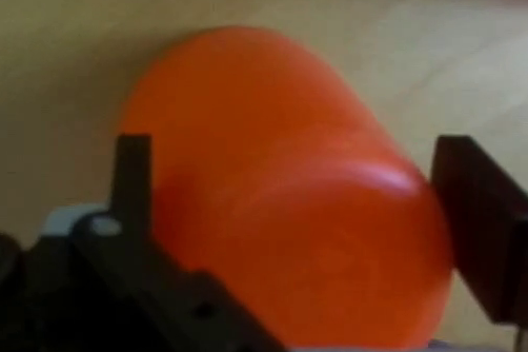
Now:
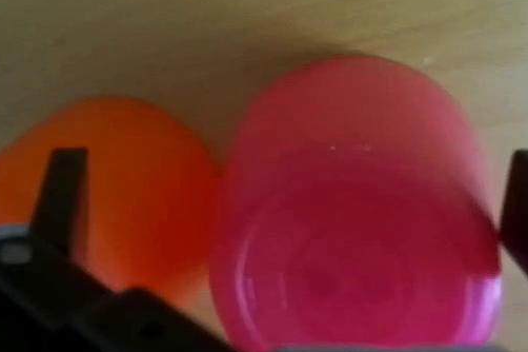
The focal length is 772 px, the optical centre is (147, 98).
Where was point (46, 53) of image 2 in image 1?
[55, 29]
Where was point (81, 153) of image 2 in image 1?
on the gripper
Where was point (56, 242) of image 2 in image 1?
on the gripper
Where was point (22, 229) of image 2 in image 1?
on the gripper
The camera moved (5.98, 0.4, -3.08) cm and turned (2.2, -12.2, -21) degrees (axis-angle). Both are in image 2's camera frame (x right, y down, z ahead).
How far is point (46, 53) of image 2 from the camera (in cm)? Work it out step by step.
Match in image 1: (55, 29)
Lens distortion: small
Corrected for the turn = (55, 29) rotated by (-2.2, 12.2, 21) degrees = (242, 60)
Parallax in x = 242 - 46 = 196 px
Pixels from centre = 242 - 147 = 95 px
Depth = (focal length * move right - pixels from centre * move ahead) / parallax = (772 * 5.98 - 95 * (-3.08)) / 196 = (4616.56 - (-292.6)) / 196 = 4909.16 / 196 = 25.0 cm
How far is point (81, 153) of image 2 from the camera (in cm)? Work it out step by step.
Match in image 1: it moves with the camera, so can't triangulate
Estimated depth ~ 15.2 cm
